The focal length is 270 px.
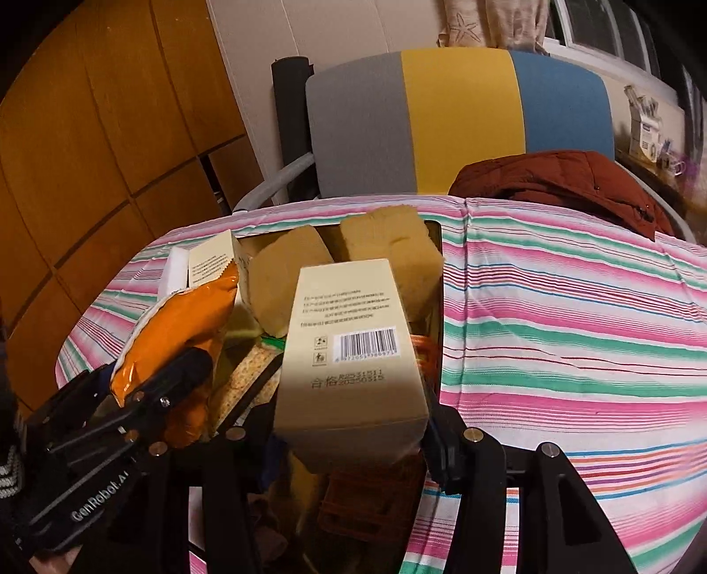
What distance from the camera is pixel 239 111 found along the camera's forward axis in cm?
104.4

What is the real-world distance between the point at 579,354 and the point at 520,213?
0.227 m

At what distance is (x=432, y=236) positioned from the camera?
0.686 ft

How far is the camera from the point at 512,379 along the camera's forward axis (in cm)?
15.6

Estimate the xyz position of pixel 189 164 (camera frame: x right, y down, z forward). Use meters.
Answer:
(-0.669, -0.597, 0.858)

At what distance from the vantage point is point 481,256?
251 millimetres

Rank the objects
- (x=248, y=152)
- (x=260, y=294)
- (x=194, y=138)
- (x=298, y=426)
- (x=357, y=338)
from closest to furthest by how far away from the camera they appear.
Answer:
(x=298, y=426) → (x=357, y=338) → (x=260, y=294) → (x=194, y=138) → (x=248, y=152)

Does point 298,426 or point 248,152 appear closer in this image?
point 298,426

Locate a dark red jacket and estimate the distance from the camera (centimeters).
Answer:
(566, 180), 29.4 centimeters

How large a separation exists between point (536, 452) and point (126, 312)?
0.559 meters

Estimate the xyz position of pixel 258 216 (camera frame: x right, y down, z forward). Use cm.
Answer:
(-17.9, -17.7, 47.7)

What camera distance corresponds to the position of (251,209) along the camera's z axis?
2.120ft

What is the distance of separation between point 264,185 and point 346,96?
0.438 metres

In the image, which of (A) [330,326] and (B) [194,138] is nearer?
(A) [330,326]

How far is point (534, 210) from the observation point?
0.301 meters

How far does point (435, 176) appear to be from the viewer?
78.2cm

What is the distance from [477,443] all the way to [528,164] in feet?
1.616

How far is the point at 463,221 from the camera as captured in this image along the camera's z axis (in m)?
0.308
